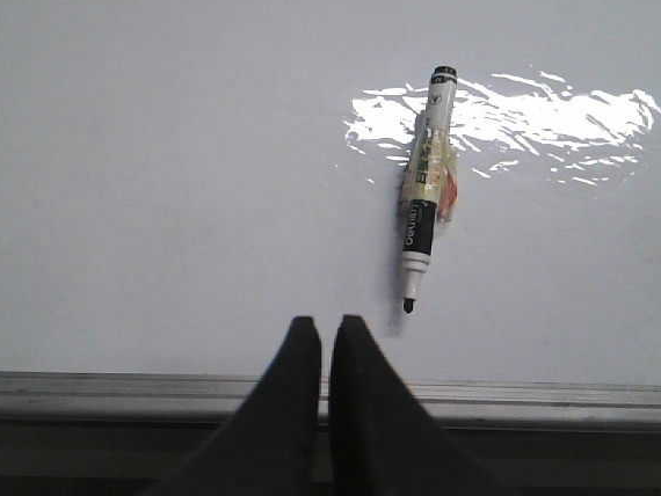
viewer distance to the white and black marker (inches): 12
